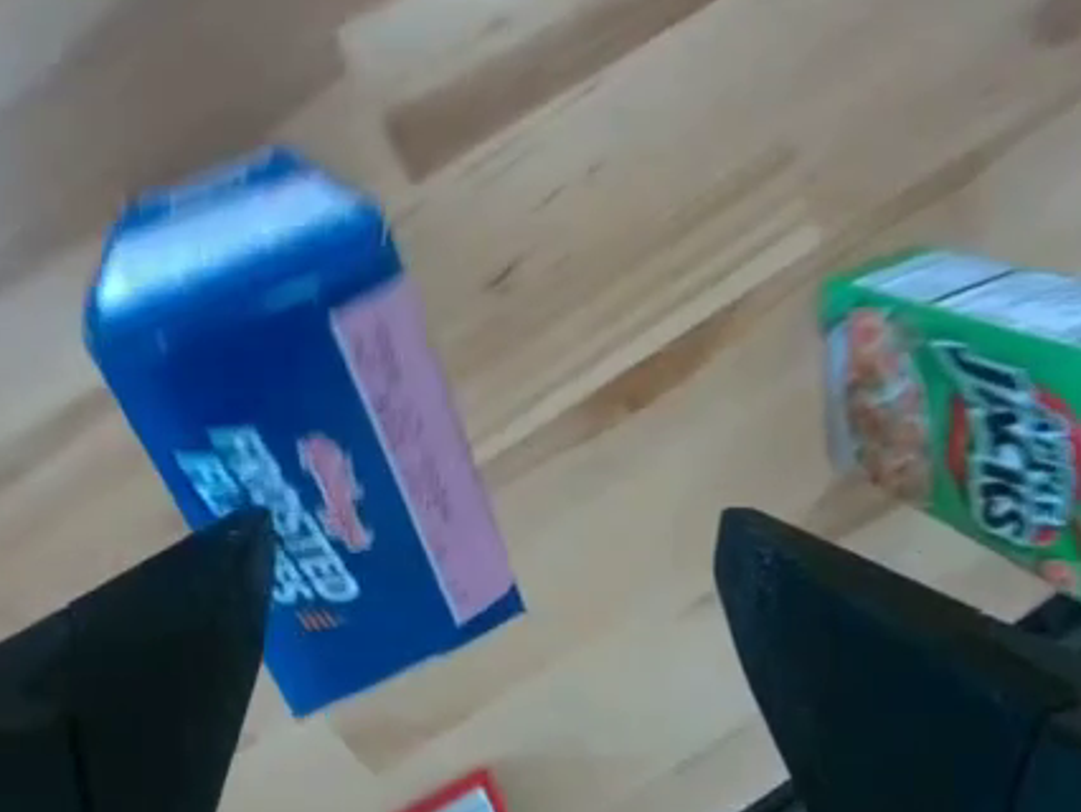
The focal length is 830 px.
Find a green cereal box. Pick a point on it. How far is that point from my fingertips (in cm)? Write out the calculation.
Where the fingertips would meet: pixel (508, 549), depth ≈ 11.0 cm
Green cereal box: pixel (1031, 386), depth ≈ 21.4 cm
Ahead = object depth - fingertip depth = 21.4 - 11.0 = 10.4 cm
Right of the fingertips ≈ 14.7 cm
Down from the fingertips ≈ -2.4 cm
Distance = sqrt(ahead^2 + right^2 + down^2) = sqrt(10.4^2 + 14.7^2 + (-2.4)^2) = 18.2 cm
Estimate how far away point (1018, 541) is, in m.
0.233
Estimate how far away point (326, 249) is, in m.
0.125
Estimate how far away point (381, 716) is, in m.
0.292
